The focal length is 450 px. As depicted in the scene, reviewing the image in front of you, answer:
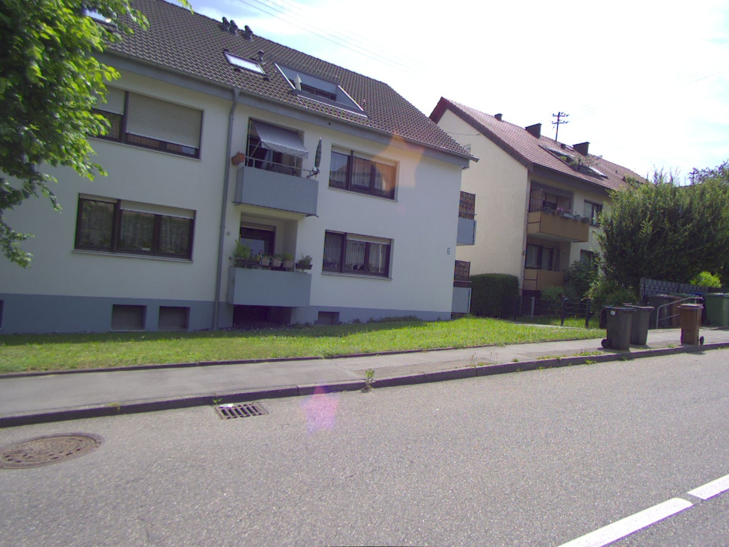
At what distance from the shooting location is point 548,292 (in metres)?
19.9

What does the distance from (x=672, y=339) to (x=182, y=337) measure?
10.7 m

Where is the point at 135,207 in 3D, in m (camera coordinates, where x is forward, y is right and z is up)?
(12.00, -6.02, 1.66)

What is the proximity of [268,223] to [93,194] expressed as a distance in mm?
4976

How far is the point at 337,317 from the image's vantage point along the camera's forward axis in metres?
13.9

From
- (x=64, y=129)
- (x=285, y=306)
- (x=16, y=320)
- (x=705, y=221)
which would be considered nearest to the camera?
(x=64, y=129)

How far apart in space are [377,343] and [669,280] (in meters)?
14.2

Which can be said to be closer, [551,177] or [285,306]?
[285,306]

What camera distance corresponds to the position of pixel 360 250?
15.7 m

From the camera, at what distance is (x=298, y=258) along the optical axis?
12906mm

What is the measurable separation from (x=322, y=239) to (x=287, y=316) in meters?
2.77

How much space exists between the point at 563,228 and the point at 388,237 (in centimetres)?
1100

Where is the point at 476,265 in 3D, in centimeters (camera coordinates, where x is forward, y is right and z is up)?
(2405, 603, 39)

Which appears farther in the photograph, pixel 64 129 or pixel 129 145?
pixel 129 145

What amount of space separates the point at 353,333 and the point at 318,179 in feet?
19.8

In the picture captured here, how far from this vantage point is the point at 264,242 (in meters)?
14.9

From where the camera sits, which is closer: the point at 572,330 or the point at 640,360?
the point at 640,360

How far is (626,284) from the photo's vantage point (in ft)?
62.1

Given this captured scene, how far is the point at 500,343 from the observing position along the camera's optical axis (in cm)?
855

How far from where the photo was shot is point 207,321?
12043mm

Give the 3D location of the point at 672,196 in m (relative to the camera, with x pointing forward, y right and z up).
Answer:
(17.30, 12.10, 2.90)

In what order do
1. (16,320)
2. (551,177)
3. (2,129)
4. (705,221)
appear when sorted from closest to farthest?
(2,129), (16,320), (705,221), (551,177)

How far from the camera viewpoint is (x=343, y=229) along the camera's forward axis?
14933 mm
